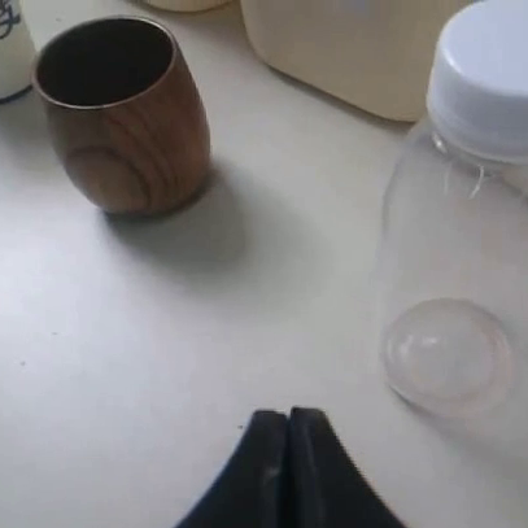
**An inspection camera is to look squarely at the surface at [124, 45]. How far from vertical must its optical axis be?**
84 deg

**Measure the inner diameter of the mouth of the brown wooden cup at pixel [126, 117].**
6.3cm

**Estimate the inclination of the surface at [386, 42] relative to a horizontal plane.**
87 deg

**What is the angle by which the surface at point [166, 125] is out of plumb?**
7 deg

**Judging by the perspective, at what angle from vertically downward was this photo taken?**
37 deg

